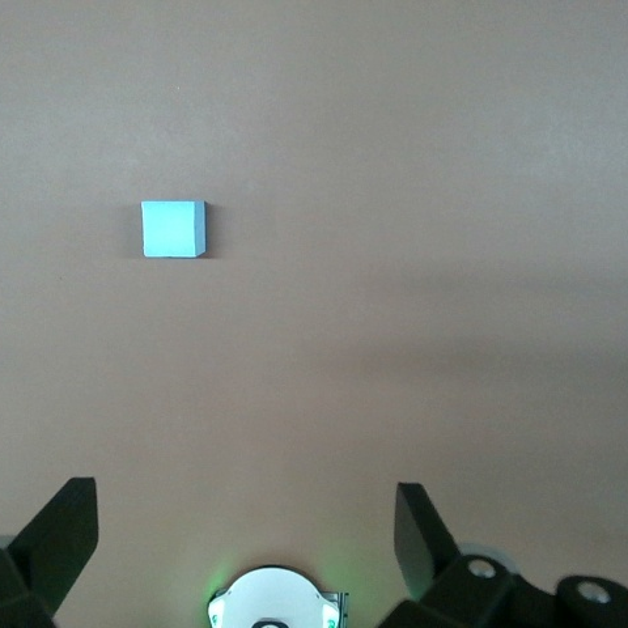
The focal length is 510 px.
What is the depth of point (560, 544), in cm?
67.7
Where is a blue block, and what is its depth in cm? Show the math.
Pixel: (174, 223)
Opposite edges: (143, 228), (204, 228)
Size in the image = 204 - 143 = 61 px
Real size ~ 6.7 cm
Distance from the camera = focal length * real size / size in the image = 510 * 6.7 / 61 = 56.0 cm
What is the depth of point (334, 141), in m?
0.585
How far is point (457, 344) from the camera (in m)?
0.628
